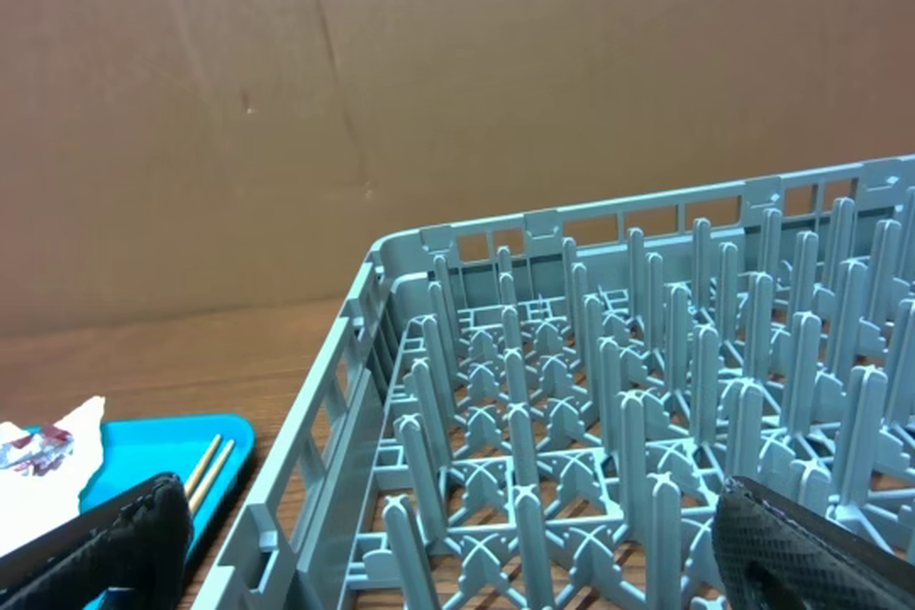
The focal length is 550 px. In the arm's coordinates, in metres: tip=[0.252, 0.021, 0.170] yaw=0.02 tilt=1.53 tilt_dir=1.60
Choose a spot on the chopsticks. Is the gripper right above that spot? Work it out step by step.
Chopsticks: pixel (199, 470)
Spot straight below the gripper: below the image
Offset right in the image ≈ -0.218 m
Offset up in the image ≈ 0.230 m
Image right, in the arm's axes = (cos(yaw), sin(yaw)) = (cos(0.02), sin(0.02)) = (1.000, 0.020)
Image up, in the arm's axes = (-sin(yaw), cos(yaw)) = (-0.020, 1.000)
Move = offset right * image right + offset up * image up = -0.218 * (1.000, 0.020) + 0.230 * (-0.020, 1.000) = (-0.223, 0.226) m
New position = tip + move = (0.252, 0.021) + (-0.223, 0.226) = (0.029, 0.247) m
Length of the move = sqrt((-0.223)^2 + 0.226^2) = 0.317 m
Lined up (within 0.02 m)? 0.317 >= 0.02, so no
